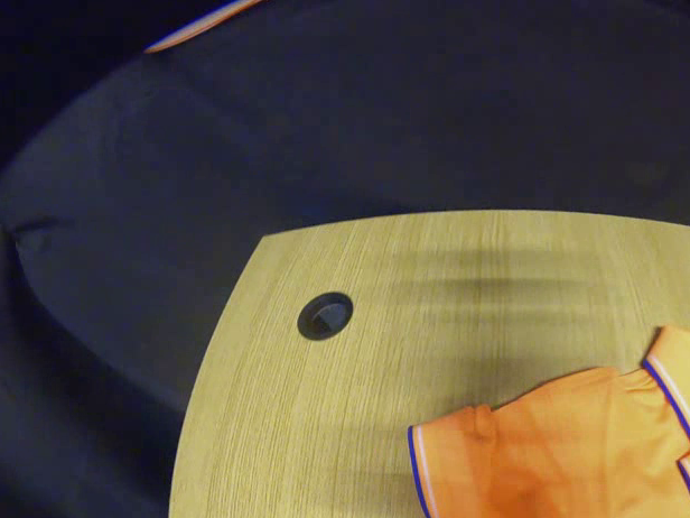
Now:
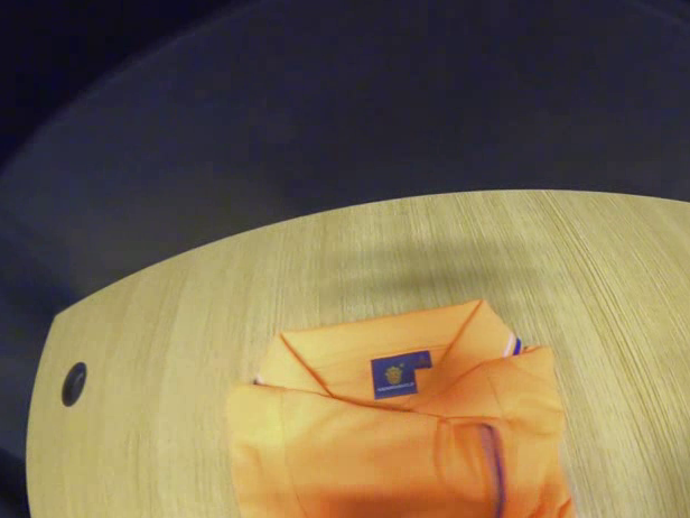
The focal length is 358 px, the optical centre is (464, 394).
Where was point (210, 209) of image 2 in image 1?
[565, 180]
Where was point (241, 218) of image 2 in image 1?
[586, 200]
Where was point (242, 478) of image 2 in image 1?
[640, 450]
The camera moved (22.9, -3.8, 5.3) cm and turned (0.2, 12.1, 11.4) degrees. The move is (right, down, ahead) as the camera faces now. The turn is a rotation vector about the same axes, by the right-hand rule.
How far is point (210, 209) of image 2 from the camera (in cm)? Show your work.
Same point in image 1: (565, 180)
Lens distortion: too large to triangulate
Estimated depth ≈ 22.9 cm
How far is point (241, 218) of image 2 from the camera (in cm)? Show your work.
Same point in image 1: (586, 200)
Lens distortion: too large to triangulate
Estimated depth ≈ 25.8 cm
